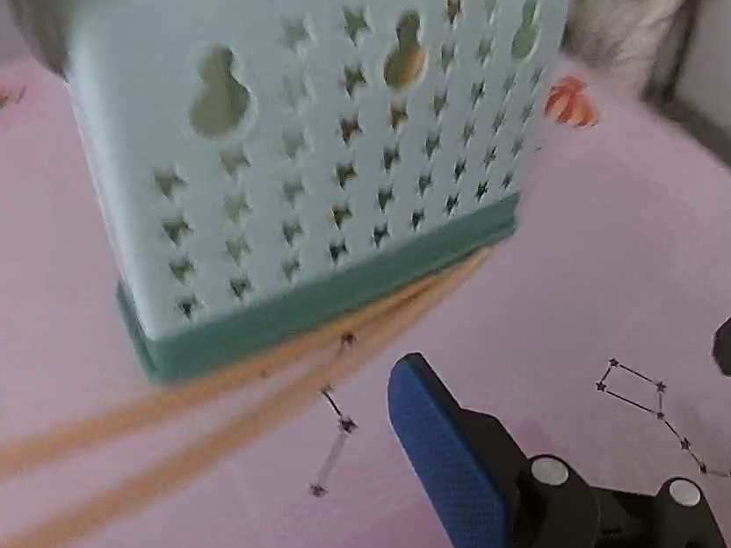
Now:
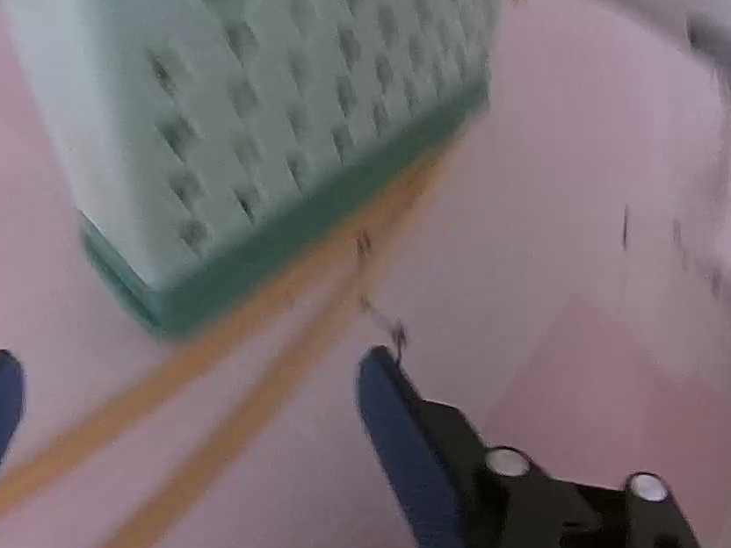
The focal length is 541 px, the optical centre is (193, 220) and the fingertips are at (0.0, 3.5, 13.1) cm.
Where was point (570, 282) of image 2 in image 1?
[531, 408]
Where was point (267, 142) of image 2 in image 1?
[260, 246]
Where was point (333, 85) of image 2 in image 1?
[329, 206]
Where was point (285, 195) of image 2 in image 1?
[277, 288]
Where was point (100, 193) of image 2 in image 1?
[121, 259]
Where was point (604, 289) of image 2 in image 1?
[563, 422]
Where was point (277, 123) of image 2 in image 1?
[270, 232]
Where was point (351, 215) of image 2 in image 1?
[344, 314]
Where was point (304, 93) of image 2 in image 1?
[298, 211]
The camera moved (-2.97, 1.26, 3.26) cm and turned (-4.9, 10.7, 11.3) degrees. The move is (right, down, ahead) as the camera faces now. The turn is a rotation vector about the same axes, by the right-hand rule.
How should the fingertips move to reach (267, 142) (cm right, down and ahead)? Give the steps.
Same point in image 1: (260, 246)
Lens distortion: small
Without the rotation = (260, 246) rotated by (4.9, -10.7, -11.3) degrees = (158, 196)
Shift in x = 158 - 267 = -109 px
Pixels from centre = 158 - 193 = -35 px
Depth = (focal length · move right - pixels from centre · move ahead) / shift = (541 · (-2.97) - (-35) · 3.26) / (-109) = (-1606.77 - (-114.1)) / (-109) = -1492.67 / (-109) = 13.7 cm
Right of the camera = (x - centre x) · depth / focal length = (267 - 193) · 13.7 / 541 = 1.9 cm
Down from the camera = (y - centre y) · depth / focal length = (142 - 220) · 13.7 / 541 = -2.0 cm
From the fingertips = (right, down, depth) - fingertips = (1.9, -2.0, 13.7) - (0.0, 3.5, 13.1) = (1.9, -5.5, 0.6) cm
Would the fingertips close on that exact spot? no
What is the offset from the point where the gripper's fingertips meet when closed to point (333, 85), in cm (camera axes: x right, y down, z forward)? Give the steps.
Same point in image 1: (329, 206)
Lens distortion: small
Without the rotation = (329, 206) rotated by (4.9, -10.7, -11.3) degrees = (217, 145)
Shift in x = 217 - 333 = -116 px
Pixels from centre = 217 - 193 = 24 px
Depth = (focal length · move right - pixels from centre · move ahead) / shift = (541 · (-2.97) - 24 · 3.26) / (-116) = (-1606.77 - 78.24) / (-116) = -1685.01 / (-116) = 14.5 cm
Right of the camera ≈ 3.9 cm
Down from the camera ≈ -3.8 cm
From the fingertips = (right, down, depth) - fingertips = (3.9, -3.8, 14.5) - (0.0, 3.5, 13.1) = (3.9, -7.3, 1.4) cm
Would the fingertips close on that exact spot? no
